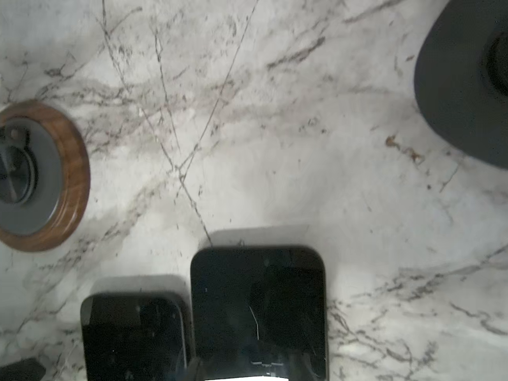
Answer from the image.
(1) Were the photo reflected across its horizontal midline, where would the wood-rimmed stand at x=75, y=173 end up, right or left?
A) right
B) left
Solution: B) left
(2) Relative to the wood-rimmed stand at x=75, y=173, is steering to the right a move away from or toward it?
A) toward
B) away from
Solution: B) away from
